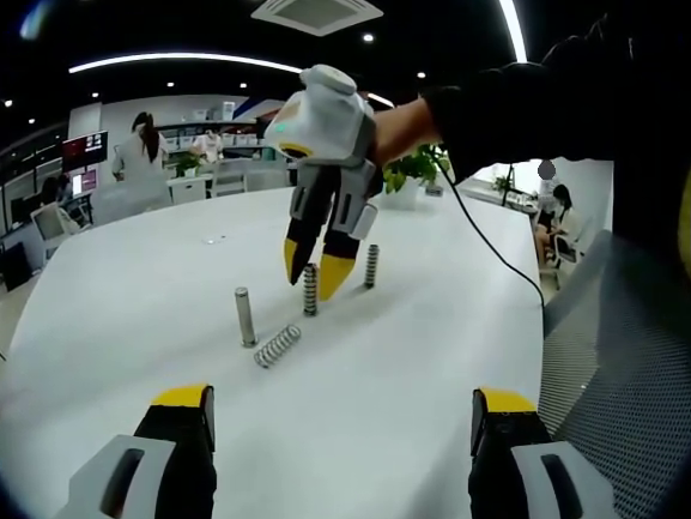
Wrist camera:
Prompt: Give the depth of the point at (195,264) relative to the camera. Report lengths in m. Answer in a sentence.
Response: That's 0.372 meters.

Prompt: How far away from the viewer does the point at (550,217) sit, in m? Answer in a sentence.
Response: I'd say 2.720 meters.

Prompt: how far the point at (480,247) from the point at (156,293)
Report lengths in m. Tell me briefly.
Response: 0.669 meters or so.

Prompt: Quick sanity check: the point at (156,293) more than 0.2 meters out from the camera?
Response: yes

